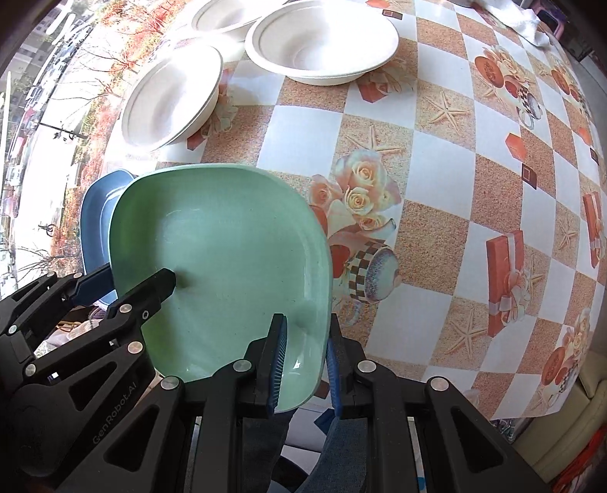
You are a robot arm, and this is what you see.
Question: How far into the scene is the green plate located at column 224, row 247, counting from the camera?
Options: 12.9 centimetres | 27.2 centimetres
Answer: 12.9 centimetres

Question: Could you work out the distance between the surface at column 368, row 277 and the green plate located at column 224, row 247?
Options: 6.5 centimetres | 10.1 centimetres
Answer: 10.1 centimetres

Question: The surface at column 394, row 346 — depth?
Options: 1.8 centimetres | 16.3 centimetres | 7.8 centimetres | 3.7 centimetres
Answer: 16.3 centimetres

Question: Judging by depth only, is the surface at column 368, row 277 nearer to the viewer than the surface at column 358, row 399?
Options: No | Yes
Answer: No

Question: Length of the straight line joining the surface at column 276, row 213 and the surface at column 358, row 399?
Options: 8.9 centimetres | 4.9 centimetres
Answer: 8.9 centimetres

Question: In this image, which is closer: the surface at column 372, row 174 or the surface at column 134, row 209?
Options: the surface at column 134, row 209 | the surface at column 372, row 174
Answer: the surface at column 134, row 209

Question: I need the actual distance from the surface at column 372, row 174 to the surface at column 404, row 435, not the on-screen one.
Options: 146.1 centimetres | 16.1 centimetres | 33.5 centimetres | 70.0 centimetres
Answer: 16.1 centimetres

